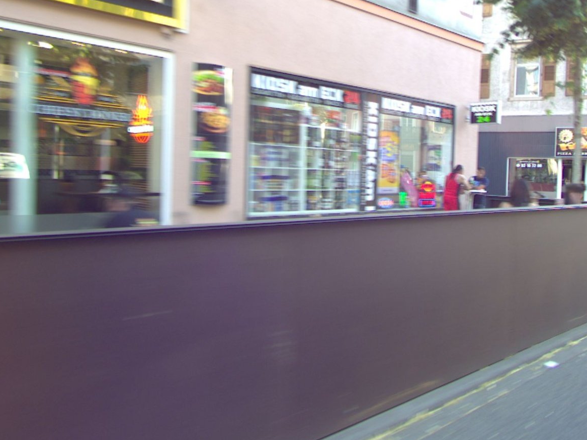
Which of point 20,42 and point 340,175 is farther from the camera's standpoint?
point 340,175

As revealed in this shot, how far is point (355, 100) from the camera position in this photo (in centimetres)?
911

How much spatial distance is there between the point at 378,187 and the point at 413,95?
208 cm

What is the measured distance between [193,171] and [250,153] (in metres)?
1.09

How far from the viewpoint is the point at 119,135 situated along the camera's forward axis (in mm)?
9180

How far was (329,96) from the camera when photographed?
8.69 metres

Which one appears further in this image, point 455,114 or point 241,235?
point 455,114

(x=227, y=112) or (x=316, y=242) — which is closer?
(x=227, y=112)

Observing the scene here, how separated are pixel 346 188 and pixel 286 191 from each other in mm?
1651

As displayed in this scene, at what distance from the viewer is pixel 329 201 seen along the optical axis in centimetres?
899

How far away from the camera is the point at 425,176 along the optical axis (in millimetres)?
10823

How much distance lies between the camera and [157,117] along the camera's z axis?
717 cm

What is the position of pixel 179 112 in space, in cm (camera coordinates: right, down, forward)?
(-159, -144, 691)

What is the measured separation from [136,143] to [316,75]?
331 centimetres

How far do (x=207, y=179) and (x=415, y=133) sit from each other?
8.28 meters

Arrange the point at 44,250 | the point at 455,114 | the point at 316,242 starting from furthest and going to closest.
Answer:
the point at 455,114 > the point at 316,242 > the point at 44,250

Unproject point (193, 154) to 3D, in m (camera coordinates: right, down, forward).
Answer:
(-1.41, -0.90, 7.04)

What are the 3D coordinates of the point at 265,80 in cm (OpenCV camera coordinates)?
(-44, -213, 782)

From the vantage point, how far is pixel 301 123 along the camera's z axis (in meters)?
8.43

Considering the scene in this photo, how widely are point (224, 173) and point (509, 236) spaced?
4.27 m

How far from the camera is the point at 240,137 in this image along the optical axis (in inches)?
298

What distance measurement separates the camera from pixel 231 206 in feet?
25.0

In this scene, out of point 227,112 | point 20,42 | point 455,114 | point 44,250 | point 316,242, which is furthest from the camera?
point 455,114
